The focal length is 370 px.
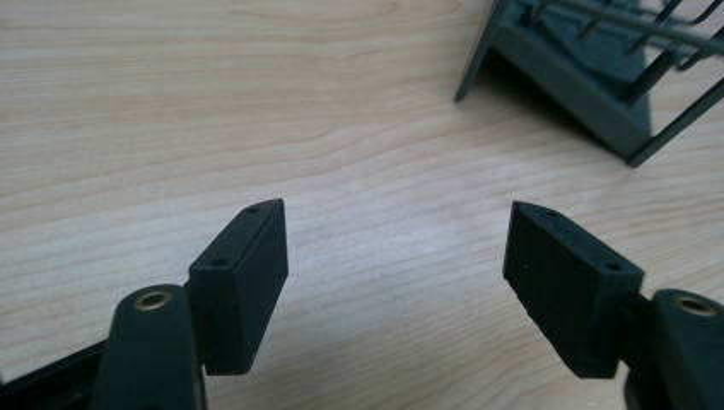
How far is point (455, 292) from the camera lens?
0.448ft

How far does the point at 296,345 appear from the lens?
0.394 feet

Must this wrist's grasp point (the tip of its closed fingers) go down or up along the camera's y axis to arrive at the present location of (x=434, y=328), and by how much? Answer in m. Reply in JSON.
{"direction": "down", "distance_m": 0.036}

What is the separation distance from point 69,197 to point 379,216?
11.5 cm

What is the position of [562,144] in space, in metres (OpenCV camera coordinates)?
(0.099, -0.030, 0.183)

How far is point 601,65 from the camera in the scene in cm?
17.0

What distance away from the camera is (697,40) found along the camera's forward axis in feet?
0.45

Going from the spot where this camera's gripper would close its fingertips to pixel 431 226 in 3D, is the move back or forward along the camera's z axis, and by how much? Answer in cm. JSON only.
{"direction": "forward", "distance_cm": 3.6}

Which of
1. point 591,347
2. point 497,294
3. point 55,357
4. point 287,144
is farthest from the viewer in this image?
point 287,144

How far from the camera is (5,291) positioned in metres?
0.12

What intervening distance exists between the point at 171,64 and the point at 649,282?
231mm

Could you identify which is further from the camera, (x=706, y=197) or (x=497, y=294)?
(x=706, y=197)

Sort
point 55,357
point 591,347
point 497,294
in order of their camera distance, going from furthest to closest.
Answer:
point 497,294
point 55,357
point 591,347

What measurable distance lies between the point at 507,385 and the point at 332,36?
183 mm

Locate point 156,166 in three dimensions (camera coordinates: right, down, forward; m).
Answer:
(-0.081, -0.015, 0.146)

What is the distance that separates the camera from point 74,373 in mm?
59

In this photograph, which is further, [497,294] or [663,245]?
[663,245]

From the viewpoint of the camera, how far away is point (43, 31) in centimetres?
17.5

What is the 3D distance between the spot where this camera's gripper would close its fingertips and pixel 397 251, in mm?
30

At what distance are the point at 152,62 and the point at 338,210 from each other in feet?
0.38

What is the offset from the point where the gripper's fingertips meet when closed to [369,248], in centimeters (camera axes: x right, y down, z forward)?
(-0.7, 0.9, 2.7)

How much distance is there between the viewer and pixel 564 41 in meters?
0.17

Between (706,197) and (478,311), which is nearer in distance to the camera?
(478,311)

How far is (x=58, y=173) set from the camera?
138 mm

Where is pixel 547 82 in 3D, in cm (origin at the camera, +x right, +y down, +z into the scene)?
(8.5, -5.6, 16.9)

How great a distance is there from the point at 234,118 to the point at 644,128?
0.606 ft

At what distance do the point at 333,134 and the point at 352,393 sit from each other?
0.10m
